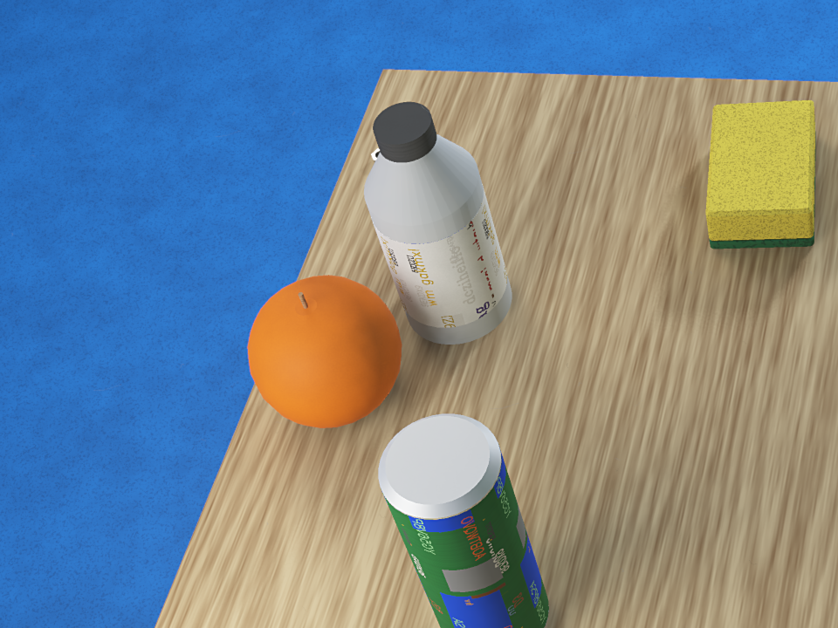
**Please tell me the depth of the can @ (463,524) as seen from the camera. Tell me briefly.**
Depth: 68.8 cm.

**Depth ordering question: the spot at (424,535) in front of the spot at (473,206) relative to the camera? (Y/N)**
Y

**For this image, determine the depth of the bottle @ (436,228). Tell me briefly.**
The bottle @ (436,228) sits about 83.9 cm away.

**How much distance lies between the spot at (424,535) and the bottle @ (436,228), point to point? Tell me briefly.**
Somewhere around 19.8 cm.

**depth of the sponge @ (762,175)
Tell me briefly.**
I'd estimate 89.8 cm.

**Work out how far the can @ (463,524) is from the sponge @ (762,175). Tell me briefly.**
~31.4 cm

